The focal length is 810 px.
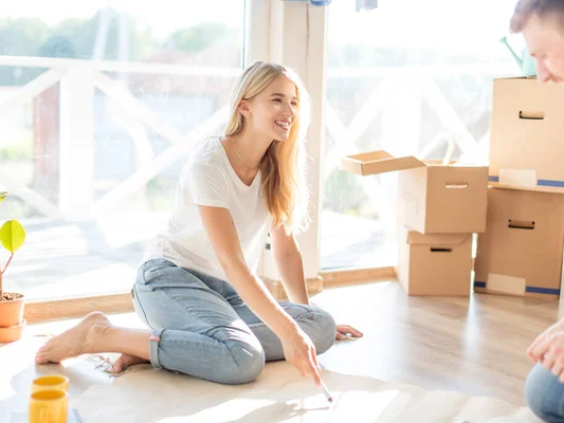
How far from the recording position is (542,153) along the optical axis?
116 inches

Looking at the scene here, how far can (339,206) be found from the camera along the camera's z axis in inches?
133

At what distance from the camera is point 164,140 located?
2.90 meters

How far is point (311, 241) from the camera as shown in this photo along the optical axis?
306cm

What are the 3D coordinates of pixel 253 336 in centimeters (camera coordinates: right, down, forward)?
(-7, 32, 203)

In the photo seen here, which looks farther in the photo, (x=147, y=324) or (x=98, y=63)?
(x=98, y=63)

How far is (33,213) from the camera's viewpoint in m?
2.67

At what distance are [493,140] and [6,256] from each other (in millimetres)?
1806

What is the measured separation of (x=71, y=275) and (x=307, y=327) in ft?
3.25

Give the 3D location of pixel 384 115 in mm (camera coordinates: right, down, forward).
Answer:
(437, -408, 3439)

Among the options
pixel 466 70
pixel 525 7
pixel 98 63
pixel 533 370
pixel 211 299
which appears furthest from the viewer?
pixel 466 70

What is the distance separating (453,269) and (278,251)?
99 centimetres

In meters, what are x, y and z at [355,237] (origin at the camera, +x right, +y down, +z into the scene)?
(0.31, 0.11, 3.44)

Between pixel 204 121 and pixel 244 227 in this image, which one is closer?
pixel 244 227

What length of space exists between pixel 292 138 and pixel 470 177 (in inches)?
40.1

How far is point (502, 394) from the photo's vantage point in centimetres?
198

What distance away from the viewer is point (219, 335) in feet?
6.45

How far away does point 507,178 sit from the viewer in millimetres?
3034

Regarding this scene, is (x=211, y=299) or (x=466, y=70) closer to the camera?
(x=211, y=299)

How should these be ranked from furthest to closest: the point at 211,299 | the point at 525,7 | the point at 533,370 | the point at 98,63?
the point at 98,63
the point at 211,299
the point at 533,370
the point at 525,7

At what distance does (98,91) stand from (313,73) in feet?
2.55

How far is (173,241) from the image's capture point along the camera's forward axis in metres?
2.21

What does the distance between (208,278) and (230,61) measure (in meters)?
1.05
